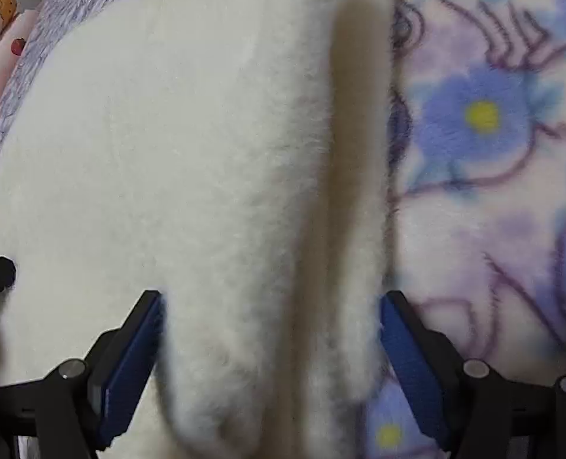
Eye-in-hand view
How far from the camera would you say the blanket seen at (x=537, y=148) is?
95 millimeters
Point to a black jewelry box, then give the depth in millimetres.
I can't tell, because I don't see any black jewelry box.
